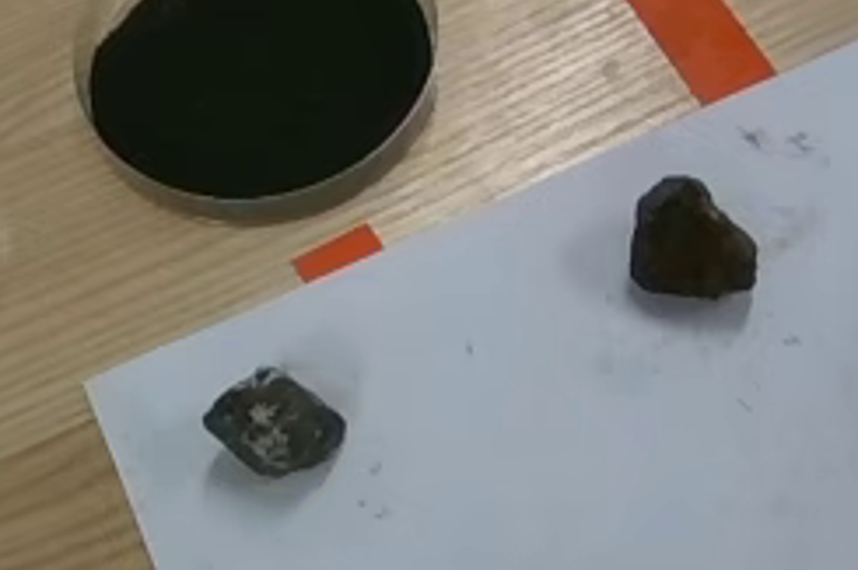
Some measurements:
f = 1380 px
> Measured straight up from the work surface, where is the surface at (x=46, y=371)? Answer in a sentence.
It's 0.0 cm up.
